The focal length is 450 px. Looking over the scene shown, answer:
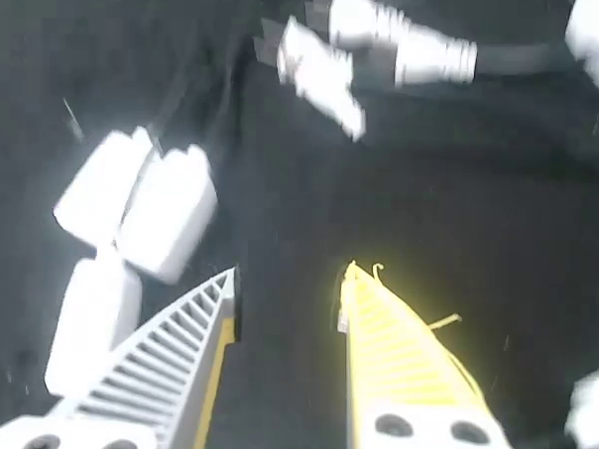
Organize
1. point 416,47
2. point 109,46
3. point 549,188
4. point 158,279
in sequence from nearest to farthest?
point 158,279 < point 549,188 < point 416,47 < point 109,46

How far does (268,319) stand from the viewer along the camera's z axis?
8.00 inches

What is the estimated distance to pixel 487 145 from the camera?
0.228 meters

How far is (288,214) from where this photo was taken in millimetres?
222

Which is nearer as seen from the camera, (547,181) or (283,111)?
(547,181)

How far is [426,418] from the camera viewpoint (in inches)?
2.95

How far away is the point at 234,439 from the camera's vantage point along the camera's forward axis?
7.30 inches

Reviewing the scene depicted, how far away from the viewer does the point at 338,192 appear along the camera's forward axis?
0.225 m

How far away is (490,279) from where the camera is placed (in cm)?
20.4

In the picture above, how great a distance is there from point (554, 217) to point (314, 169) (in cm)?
11.3

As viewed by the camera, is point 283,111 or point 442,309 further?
point 283,111

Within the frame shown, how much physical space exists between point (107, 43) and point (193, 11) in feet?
0.189

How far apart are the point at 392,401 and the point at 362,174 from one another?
6.15 inches

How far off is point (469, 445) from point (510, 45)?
0.239 meters

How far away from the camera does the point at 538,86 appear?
238 millimetres

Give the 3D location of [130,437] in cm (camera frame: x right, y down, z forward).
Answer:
(-2.5, 3.1, 6.7)

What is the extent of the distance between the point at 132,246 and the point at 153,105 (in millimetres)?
101

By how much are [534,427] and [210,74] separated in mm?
232

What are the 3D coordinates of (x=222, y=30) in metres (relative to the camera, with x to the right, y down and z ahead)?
(-0.046, -0.117, 0.270)

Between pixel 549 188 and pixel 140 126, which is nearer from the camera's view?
pixel 549 188

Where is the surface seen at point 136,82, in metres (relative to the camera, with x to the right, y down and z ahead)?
(-0.096, -0.084, 0.262)

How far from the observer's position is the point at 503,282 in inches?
8.00

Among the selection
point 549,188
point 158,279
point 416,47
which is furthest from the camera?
point 416,47
